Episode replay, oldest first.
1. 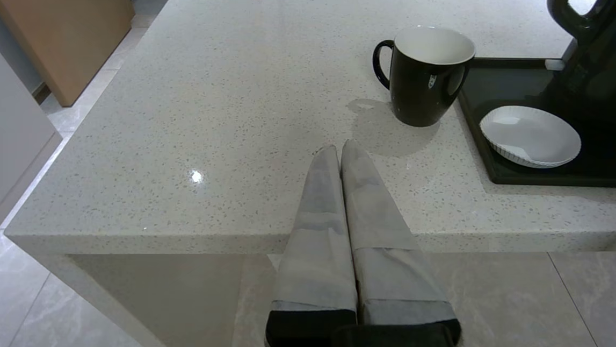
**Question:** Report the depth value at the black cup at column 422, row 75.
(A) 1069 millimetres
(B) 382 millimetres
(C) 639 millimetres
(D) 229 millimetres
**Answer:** (B)

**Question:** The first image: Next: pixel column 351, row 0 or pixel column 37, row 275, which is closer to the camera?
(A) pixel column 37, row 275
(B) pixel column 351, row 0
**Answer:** (B)

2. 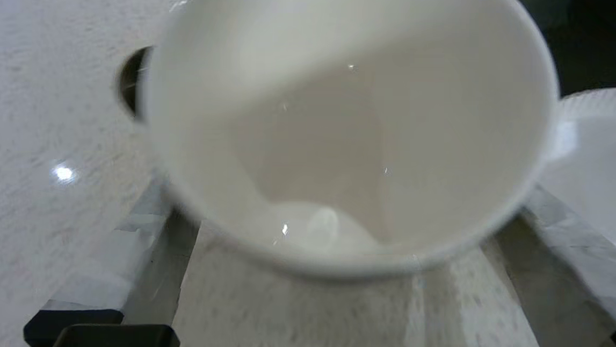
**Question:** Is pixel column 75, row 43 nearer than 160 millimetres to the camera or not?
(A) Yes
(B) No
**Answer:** (B)

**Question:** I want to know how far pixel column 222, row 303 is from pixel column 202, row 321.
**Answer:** 12 millimetres.

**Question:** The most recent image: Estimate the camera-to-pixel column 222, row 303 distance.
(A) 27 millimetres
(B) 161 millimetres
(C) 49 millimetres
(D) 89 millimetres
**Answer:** (B)

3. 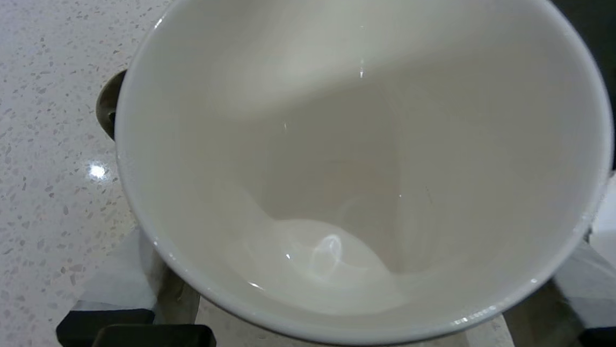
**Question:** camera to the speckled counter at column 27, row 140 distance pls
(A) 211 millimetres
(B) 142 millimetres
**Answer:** (A)

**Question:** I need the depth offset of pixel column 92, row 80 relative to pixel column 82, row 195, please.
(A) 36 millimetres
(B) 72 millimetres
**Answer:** (A)

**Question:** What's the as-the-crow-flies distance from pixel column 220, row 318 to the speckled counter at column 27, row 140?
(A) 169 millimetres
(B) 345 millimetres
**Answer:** (A)

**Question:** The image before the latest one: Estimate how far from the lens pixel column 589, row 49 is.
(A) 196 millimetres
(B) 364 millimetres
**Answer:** (A)

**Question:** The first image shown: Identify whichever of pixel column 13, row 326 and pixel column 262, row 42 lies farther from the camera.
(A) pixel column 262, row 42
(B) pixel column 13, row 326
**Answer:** (B)

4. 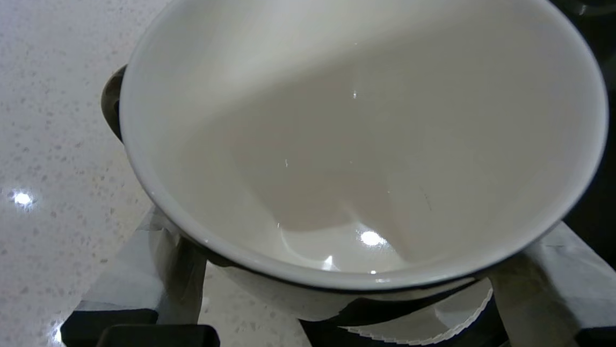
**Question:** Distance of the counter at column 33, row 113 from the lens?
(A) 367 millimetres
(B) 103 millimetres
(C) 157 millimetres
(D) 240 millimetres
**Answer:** (D)

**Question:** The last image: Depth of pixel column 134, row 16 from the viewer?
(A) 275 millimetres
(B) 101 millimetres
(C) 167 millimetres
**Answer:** (A)

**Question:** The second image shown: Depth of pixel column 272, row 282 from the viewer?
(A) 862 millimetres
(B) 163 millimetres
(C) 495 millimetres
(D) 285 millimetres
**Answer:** (B)

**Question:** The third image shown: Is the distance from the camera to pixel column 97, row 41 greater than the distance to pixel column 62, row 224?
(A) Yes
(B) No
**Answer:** (A)

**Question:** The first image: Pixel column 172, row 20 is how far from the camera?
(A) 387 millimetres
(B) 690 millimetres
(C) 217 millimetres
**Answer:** (B)

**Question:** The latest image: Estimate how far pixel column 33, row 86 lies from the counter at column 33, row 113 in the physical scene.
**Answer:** 24 millimetres.

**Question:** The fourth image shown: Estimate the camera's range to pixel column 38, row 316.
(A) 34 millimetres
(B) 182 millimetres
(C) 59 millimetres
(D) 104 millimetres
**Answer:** (B)

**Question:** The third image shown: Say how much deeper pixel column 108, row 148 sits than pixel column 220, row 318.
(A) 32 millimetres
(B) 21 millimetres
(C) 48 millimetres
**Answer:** (C)

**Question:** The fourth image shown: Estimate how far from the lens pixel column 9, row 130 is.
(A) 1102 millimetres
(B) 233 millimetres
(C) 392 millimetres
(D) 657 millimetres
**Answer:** (B)

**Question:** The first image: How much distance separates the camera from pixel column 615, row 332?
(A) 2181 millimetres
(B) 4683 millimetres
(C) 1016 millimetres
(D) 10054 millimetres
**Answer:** (C)

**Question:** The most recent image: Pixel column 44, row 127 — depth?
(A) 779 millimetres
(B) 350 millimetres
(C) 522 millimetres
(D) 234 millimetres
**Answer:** (D)

